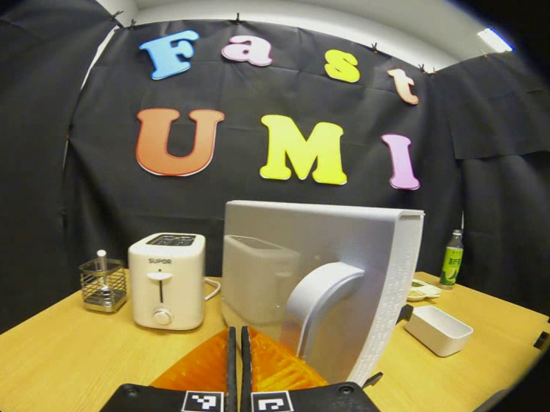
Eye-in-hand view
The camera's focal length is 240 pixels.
Camera-to-spot at pixel <103, 272> range in centimetres? Answer in a sentence.
Answer:
The scene depth at the spot at pixel <103, 272> is 31.4 cm.
Camera-to-spot at pixel <63, 352> range in centimetres? Answer in a sentence.
Answer:
The scene depth at the spot at pixel <63, 352> is 15.9 cm.
Camera-to-toaster seen at <167, 280> range in centimetres? Answer in a sentence.
Answer:
The scene depth at the toaster seen at <167, 280> is 30.5 cm.
Camera-to-microwave door seen at <334, 283> range in centimetres? Answer in a sentence.
Answer:
The scene depth at the microwave door seen at <334, 283> is 12.0 cm.
Camera-to-spot at pixel <374, 277> range in centimetres? Answer in a sentence.
Answer:
The scene depth at the spot at pixel <374, 277> is 12.0 cm.
Camera-to-spot at pixel <70, 342> range in centimetres? Answer in a sentence.
Answer:
The scene depth at the spot at pixel <70, 342> is 18.6 cm.
The spot at pixel <400, 372> is it farther from camera than the spot at pixel <367, 311>? (Y/N)
Answer:
Y
Can you measure the microwave door seen at <334, 283> to the toaster seen at <167, 280> in centimetres? Answer in a sentence.
Answer:
The Euclidean distance from the microwave door seen at <334, 283> to the toaster seen at <167, 280> measures 27.7 cm.
